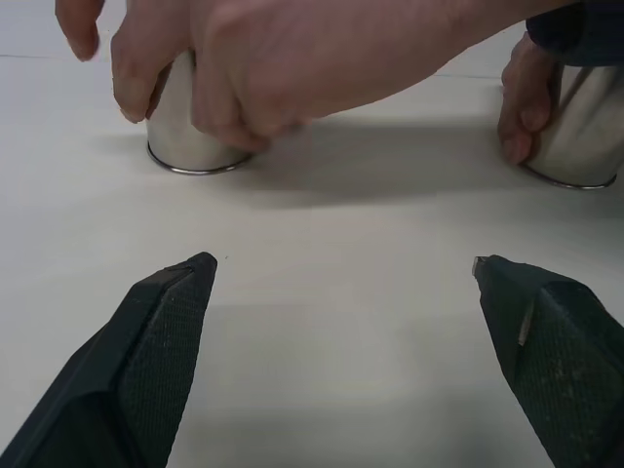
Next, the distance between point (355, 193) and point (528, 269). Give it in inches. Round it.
5
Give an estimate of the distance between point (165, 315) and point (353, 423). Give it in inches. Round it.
3
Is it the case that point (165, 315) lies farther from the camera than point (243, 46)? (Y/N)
N
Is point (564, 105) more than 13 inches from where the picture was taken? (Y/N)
N
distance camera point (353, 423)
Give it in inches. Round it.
4
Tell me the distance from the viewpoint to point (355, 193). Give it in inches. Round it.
8
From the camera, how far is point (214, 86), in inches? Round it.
6
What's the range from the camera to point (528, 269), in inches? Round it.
3
